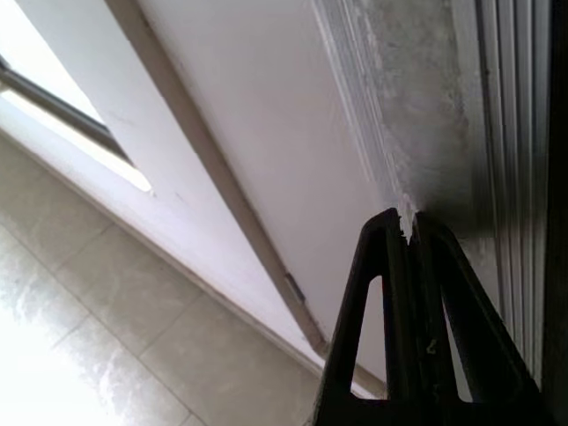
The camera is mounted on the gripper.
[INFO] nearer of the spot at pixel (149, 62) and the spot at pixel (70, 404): spot at pixel (149, 62)
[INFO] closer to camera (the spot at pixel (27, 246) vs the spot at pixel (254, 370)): spot at pixel (254, 370)
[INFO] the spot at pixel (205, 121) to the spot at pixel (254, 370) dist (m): 0.91
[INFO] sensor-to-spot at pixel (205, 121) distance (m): 0.92
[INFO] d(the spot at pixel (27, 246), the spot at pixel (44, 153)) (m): 0.36
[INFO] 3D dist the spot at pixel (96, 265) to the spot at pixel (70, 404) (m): 0.53
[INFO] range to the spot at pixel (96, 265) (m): 2.15
